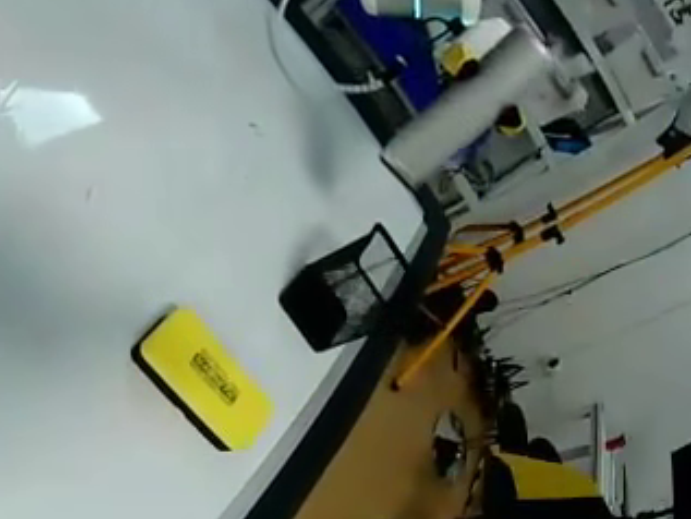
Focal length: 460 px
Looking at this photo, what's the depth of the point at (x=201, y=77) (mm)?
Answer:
That's 478 millimetres.
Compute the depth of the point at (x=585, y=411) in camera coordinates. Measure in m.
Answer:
Roughly 2.247 metres from the viewpoint.
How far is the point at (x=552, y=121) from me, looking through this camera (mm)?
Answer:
The point at (x=552, y=121) sits about 1818 millimetres away.
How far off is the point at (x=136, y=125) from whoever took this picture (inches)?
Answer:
Its depth is about 14.7 inches.
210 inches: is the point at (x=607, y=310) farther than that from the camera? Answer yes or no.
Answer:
No.
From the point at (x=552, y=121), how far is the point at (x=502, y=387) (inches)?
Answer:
66.5 inches or so.
